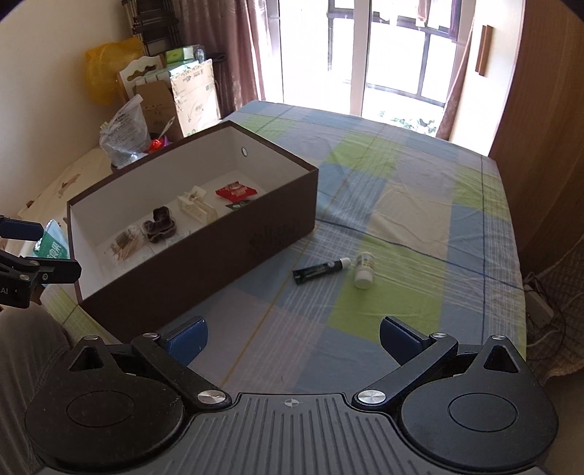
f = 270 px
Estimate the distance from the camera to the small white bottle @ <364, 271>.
approx. 363 millimeters
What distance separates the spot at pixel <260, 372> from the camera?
approx. 303 millimeters
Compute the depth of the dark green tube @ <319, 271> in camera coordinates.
approx. 384 millimeters
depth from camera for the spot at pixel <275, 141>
approx. 641 millimeters
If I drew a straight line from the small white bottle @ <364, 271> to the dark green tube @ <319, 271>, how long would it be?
approx. 63 millimeters
